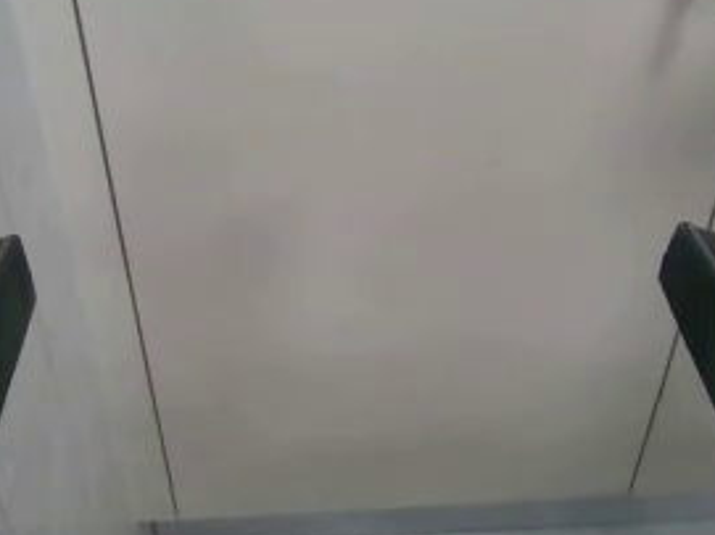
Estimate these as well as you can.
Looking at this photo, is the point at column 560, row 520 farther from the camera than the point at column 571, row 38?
yes

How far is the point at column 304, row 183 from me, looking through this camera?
55.1 cm

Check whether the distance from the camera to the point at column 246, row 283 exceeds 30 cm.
yes

